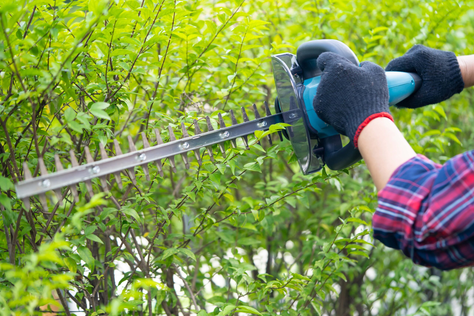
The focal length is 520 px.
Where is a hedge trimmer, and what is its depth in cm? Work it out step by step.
Position in the image: (288, 110)
Edges: (18, 192), (419, 79)
Apparent size = √((419 − 18)² + (192 − 79)²) = 417 px
Actual size ≈ 82.3 cm
Distance from the camera = focal length × actual size ÷ apparent size = 520 × 82.3 ÷ 417 = 102.6 cm
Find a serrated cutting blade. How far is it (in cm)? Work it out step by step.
Position in the image: (146, 155)
Edges: (17, 191), (284, 113)
Apparent size = √((284 − 17)² + (191 − 113)²) = 278 px
Actual size ≈ 48.5 cm
Distance from the camera = focal length × actual size ÷ apparent size = 520 × 48.5 ÷ 278 = 90.7 cm
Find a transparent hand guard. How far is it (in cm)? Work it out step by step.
Position in the image: (295, 112)
Edges: (279, 54), (311, 172)
Apparent size = √((311 − 279)² + (172 − 54)²) = 122 px
Actual size ≈ 25.2 cm
Distance from the camera = focal length × actual size ÷ apparent size = 520 × 25.2 ÷ 122 = 107.4 cm
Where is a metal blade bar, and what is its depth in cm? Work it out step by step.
Position in the image: (140, 157)
Edges: (17, 191), (288, 112)
Apparent size = √((288 − 17)² + (191 − 112)²) = 282 px
Actual size ≈ 48.5 cm
Distance from the camera = focal length × actual size ÷ apparent size = 520 × 48.5 ÷ 282 = 89.4 cm
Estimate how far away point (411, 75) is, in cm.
104.2
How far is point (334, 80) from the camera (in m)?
0.930
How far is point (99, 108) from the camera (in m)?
0.874
